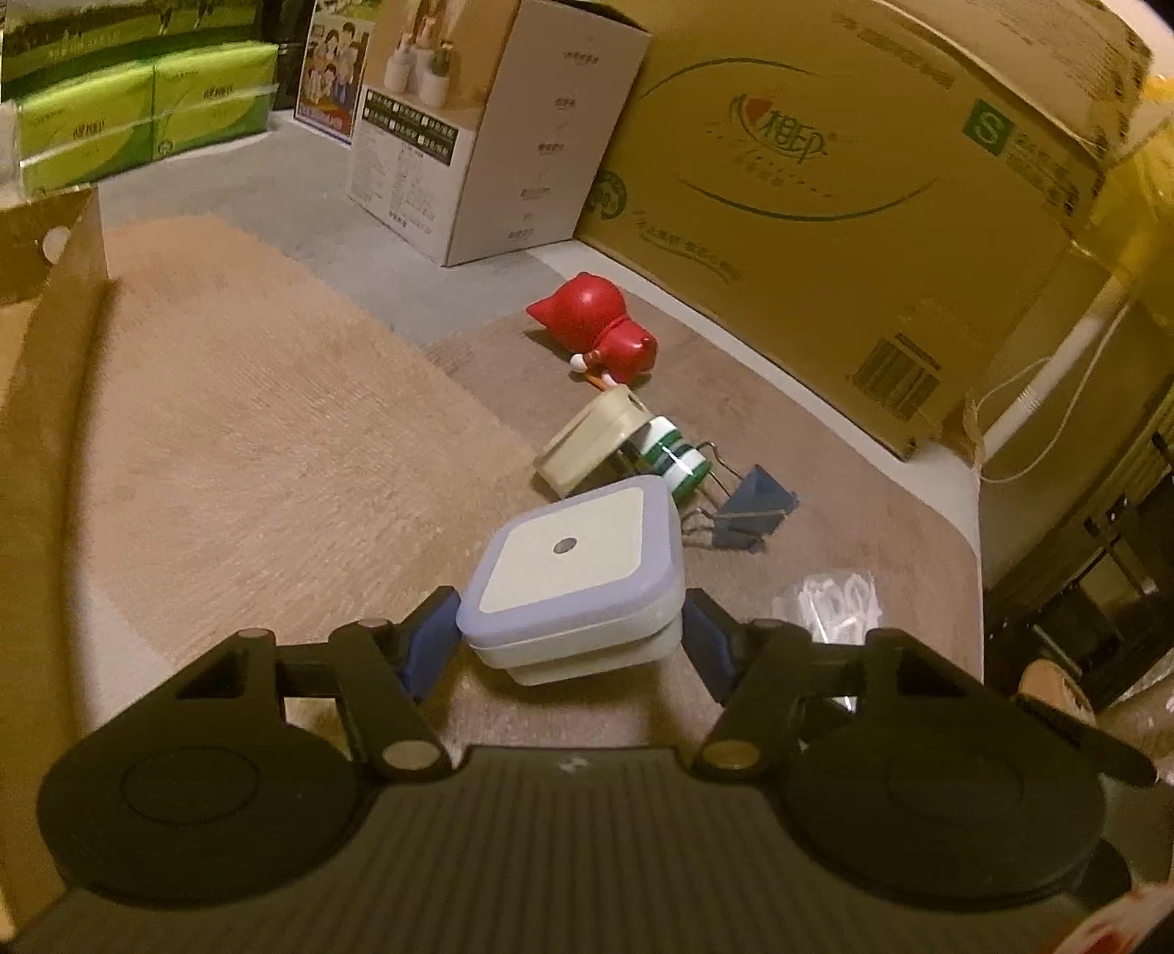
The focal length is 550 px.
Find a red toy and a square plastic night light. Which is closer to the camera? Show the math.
Red toy: at (585, 316), depth ≈ 28.5 cm
Square plastic night light: at (577, 588), depth ≈ 13.1 cm
Comparison: 13.1 < 28.5
Closer to the camera: square plastic night light
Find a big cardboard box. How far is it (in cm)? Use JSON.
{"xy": [491, 173], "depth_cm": 29.8}
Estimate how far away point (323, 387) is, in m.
0.232
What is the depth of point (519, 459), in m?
0.245
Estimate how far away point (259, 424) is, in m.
0.207
